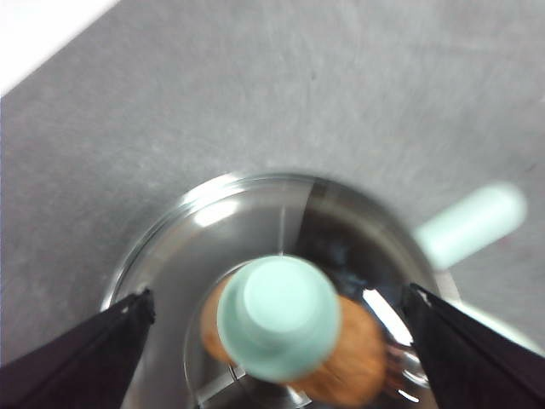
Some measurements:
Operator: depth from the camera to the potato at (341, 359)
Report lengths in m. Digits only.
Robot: 0.173
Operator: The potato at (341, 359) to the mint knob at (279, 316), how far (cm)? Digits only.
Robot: 5.6
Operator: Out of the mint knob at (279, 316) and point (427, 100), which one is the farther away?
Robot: point (427, 100)
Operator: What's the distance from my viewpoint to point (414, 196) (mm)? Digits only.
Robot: 373
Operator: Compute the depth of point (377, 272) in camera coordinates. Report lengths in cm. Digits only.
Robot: 20.5
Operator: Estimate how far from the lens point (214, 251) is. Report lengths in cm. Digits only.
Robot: 20.5
